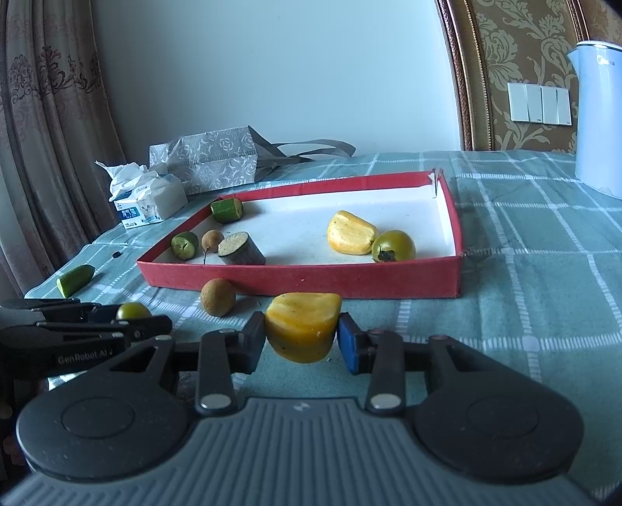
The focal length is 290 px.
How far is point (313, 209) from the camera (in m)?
0.38
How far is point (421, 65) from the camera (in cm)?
56.6
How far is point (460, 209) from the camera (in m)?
0.30
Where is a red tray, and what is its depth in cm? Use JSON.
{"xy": [303, 278], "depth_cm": 21.3}
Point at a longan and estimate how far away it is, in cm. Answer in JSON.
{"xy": [218, 297], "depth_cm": 22.2}
